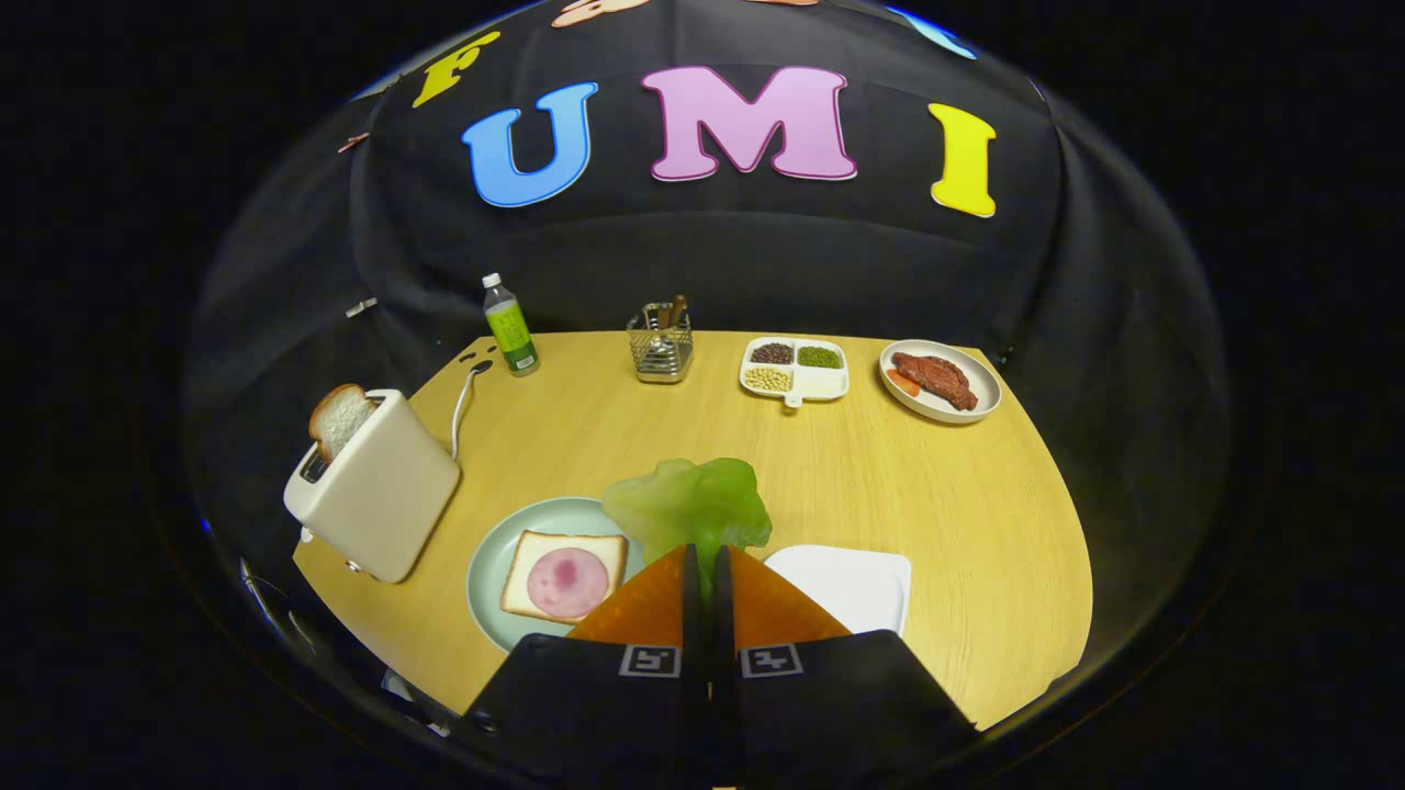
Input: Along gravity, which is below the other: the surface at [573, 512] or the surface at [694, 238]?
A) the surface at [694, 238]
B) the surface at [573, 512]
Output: B
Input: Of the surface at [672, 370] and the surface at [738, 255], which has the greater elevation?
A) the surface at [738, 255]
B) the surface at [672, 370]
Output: A
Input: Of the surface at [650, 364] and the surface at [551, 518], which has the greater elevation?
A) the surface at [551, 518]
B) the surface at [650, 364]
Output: B
